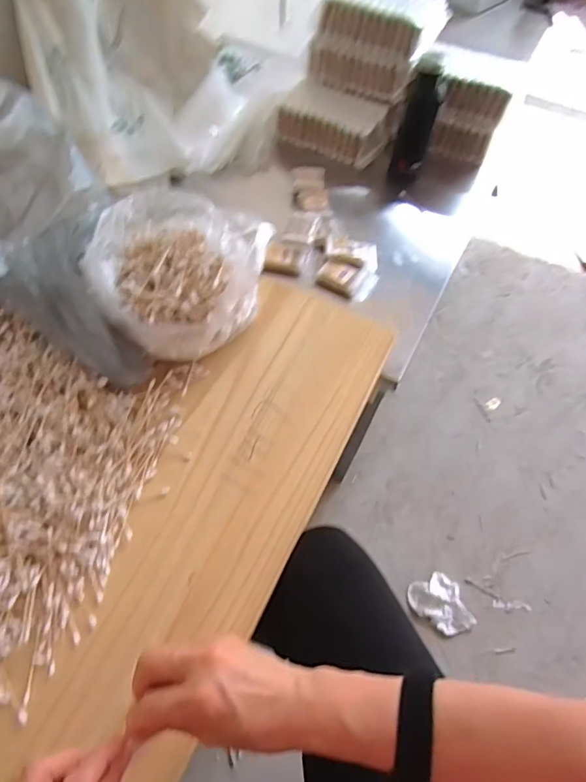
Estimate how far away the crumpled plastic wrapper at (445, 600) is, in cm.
98.5
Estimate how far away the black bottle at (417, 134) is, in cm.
93.5
